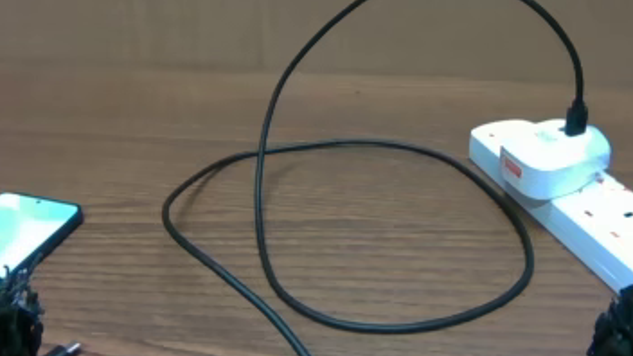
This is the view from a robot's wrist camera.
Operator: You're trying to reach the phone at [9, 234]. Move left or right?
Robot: Left, judging by the image.
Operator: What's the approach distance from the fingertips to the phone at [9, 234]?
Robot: 242 mm along the approach axis.
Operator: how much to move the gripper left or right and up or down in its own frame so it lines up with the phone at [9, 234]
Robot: Shift 216 mm left and 171 mm down.
